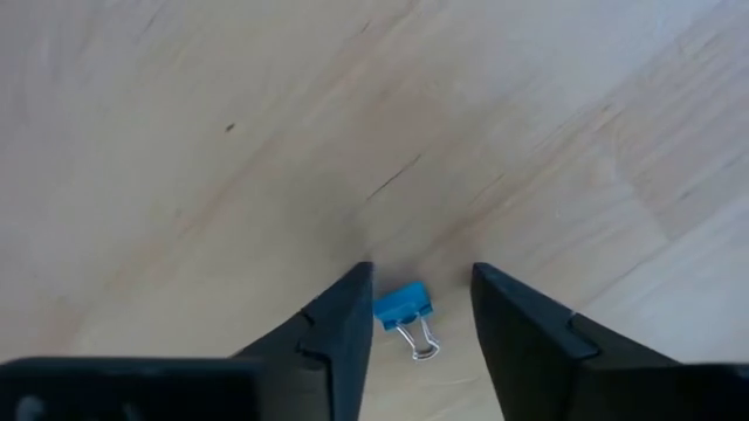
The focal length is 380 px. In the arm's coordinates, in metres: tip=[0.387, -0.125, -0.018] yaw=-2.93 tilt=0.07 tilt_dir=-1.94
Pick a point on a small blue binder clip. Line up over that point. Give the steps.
Small blue binder clip: at (403, 306)
Spot straight below the gripper: (412, 281)
Error right in the image ≈ -0.004 m
Error up in the image ≈ 0.000 m
Image right, in the arm's axes = (cos(yaw), sin(yaw)) = (cos(-2.93), sin(-2.93)) = (-0.978, -0.210)
Image up, in the arm's axes = (-sin(yaw), cos(yaw)) = (0.210, -0.978)
Move = error right × image right + error up × image up = -0.004 × (-0.978, -0.210) + 0.000 × (0.210, -0.978) = (0.004, 0.001) m
New position = tip + move = (0.387, -0.125) + (0.004, 0.001) = (0.391, -0.124) m
Length of the move = √(0.004² + 0.001²) = 0.004 m
Lined up already (within 0.02 m)? 0.004 < 0.02, so yes
